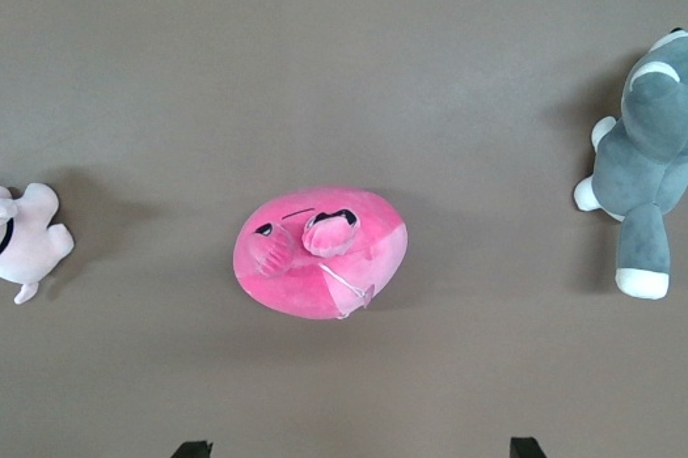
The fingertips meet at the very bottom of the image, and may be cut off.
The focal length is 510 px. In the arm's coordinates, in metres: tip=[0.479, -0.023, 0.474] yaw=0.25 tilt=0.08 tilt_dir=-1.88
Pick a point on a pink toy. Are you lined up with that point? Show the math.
Pink toy: pixel (317, 249)
Spot straight below the gripper: (395, 255)
Error right in the picture ~ -0.066 m
Error up in the picture ~ 0.021 m
Picture right, in the arm's axes = (cos(yaw), sin(yaw)) = (cos(0.25), sin(0.25)) = (0.969, 0.247)
Picture up, in the arm's axes = (-sin(yaw), cos(yaw)) = (-0.247, 0.969)
Move = error right * picture right + error up * picture up = -0.066 * (0.969, 0.247) + 0.021 * (-0.247, 0.969) = (-0.069, 0.004) m
New position = tip + move = (0.479, -0.023) + (-0.069, 0.004) = (0.410, -0.019) m
Length of the move = sqrt((-0.069)**2 + 0.004**2) = 0.069 m
Lined up (within 0.02 m)? 0.069 >= 0.02, so no
